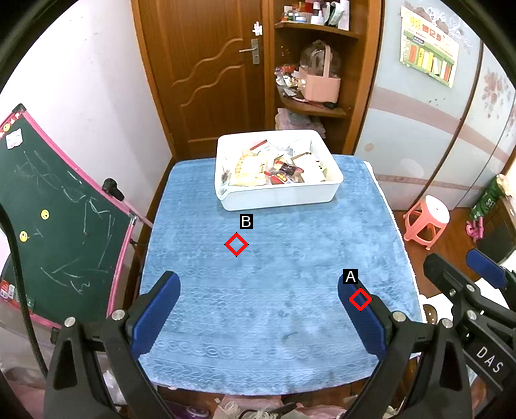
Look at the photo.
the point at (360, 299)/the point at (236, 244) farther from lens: the point at (236, 244)
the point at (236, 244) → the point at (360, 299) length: 38 cm
